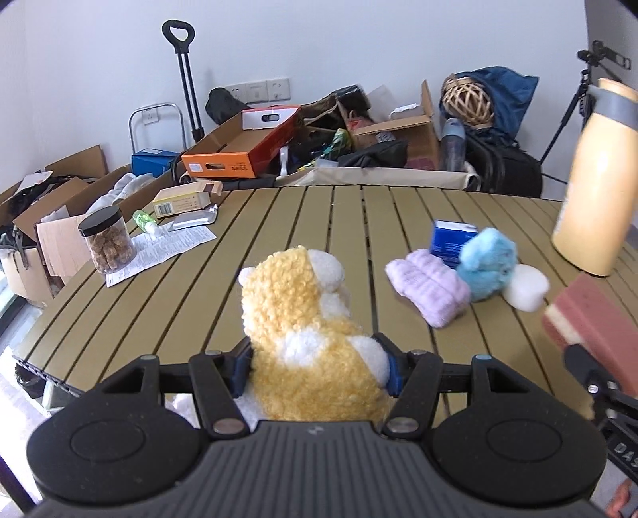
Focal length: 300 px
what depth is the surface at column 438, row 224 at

328 millimeters

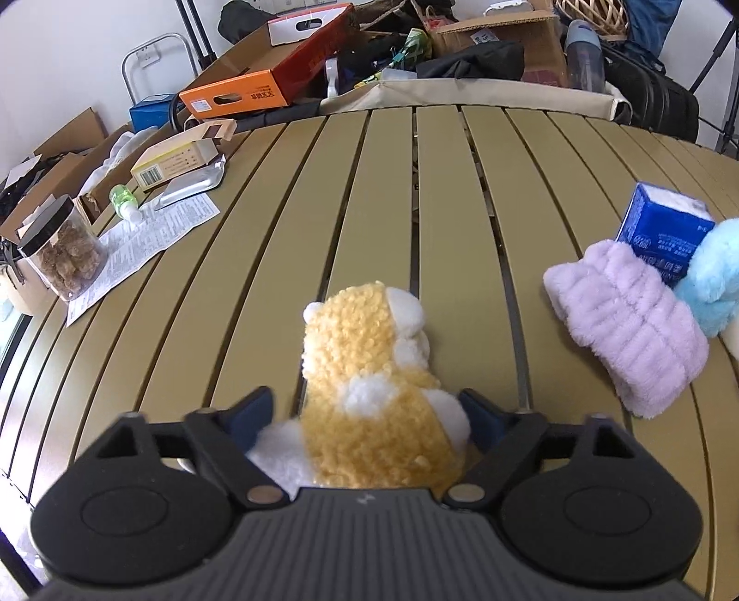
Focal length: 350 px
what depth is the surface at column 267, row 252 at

262 millimeters

